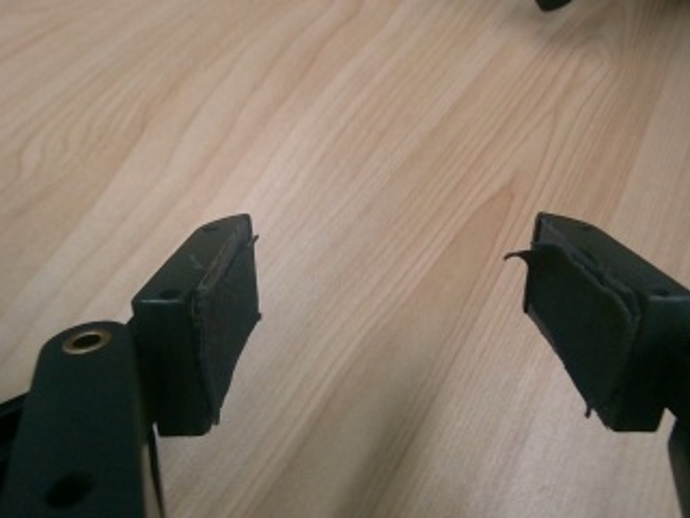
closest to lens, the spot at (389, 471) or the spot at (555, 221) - the spot at (555, 221)
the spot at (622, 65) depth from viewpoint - 0.22 meters
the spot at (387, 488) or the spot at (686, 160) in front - the spot at (387, 488)
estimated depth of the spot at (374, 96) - 0.20 meters
